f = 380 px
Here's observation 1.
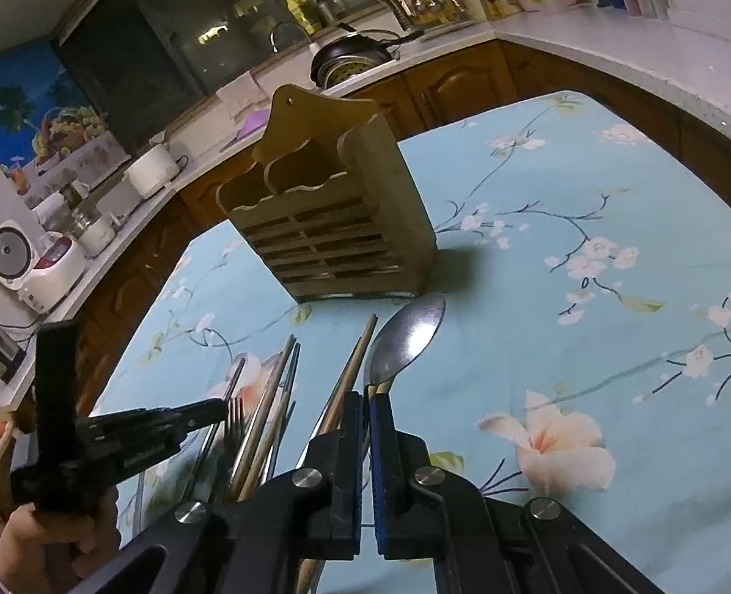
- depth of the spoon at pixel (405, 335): 134 mm
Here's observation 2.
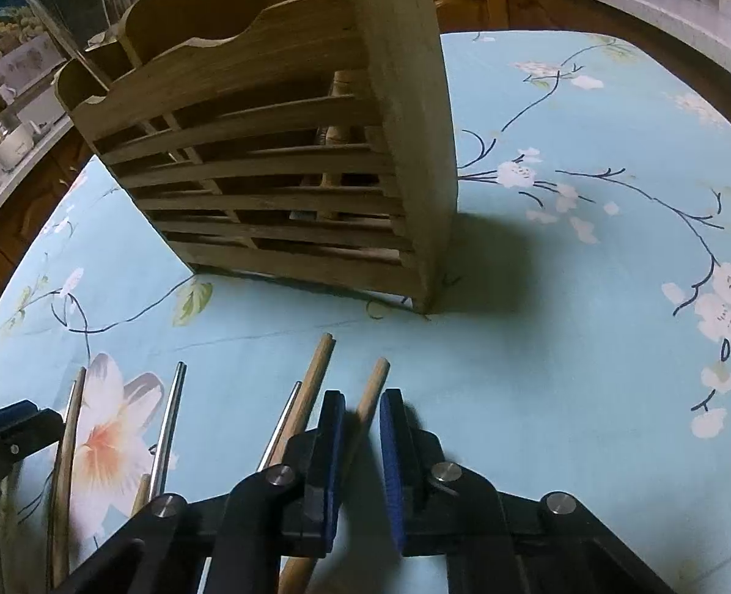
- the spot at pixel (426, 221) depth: 124 mm
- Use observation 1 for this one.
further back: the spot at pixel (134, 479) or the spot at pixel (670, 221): the spot at pixel (134, 479)
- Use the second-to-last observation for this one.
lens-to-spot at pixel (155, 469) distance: 286 mm
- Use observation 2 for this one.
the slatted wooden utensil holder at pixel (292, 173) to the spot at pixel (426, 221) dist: 47 mm
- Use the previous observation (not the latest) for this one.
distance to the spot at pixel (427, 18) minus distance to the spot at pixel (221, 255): 642 mm
